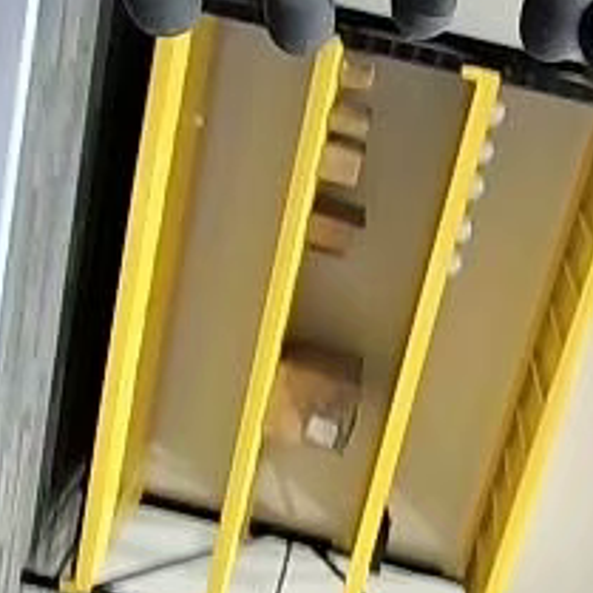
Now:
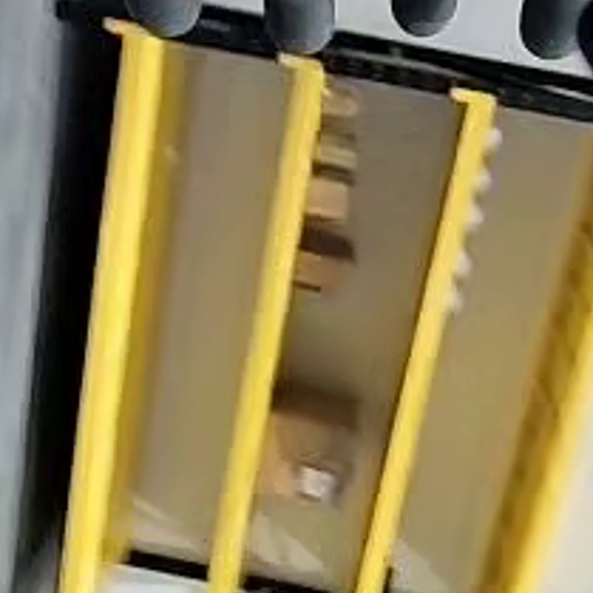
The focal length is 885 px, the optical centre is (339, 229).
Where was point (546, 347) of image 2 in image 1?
[540, 314]
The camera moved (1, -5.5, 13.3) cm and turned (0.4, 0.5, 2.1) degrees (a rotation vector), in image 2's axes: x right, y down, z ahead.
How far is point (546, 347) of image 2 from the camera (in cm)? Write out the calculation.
In image 1: (540, 314)
Lens distortion: small
With the camera's turn undone = (540, 314) rotated by (-0.4, -0.5, -2.1) degrees = (535, 313)
Shift in y = 313 - 347 = -34 px
Pixels from centre = 313 - 229 = 84 px
Depth = (focal length * move down - pixels from centre * move ahead) / shift = (885 * (-5.5) - 84 * 13.3) / (-34) = (-4867.5 - 1117.2) / (-34) = -5984.7 / (-34) = 176.0 cm
